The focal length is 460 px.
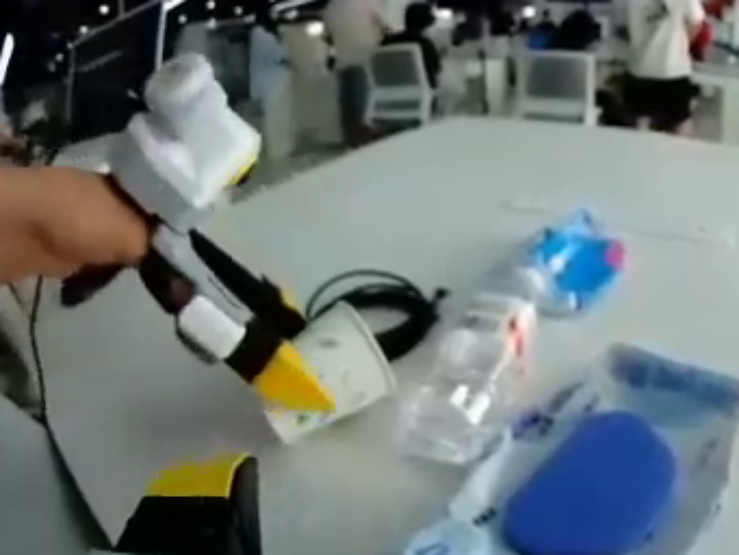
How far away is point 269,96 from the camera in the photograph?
4.05 meters

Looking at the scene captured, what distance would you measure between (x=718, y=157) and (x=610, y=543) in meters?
0.88

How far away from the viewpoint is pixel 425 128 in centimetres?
112.5

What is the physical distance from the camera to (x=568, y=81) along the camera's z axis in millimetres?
2189

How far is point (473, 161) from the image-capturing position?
2.655ft

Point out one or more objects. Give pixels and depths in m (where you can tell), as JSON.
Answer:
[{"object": "black cable", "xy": [373, 298]}, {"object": "bottle", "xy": [458, 369], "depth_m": 0.270}, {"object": "paper cup", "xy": [339, 369], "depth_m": 0.266}, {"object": "blue-and-white packet", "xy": [571, 261], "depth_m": 0.383}, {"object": "distance", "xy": [666, 33], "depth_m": 1.894}, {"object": "pouch", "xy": [590, 499], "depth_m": 0.193}]

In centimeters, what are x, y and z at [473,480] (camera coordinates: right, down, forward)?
(5.1, 11.0, 22.7)

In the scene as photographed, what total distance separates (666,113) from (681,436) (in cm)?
267.4

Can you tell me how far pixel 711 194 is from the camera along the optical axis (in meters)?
0.54

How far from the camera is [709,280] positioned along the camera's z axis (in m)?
0.35

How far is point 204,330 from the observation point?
0.721 feet

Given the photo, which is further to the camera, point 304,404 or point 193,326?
point 304,404

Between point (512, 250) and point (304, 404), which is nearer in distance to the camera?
point (304, 404)

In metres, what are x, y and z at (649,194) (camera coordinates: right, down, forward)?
(0.399, -0.123, 0.568)

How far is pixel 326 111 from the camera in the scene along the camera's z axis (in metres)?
4.03

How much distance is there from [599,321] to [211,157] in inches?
12.17

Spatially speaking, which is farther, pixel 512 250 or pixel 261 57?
pixel 261 57

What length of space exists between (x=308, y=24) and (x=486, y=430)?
428.6cm
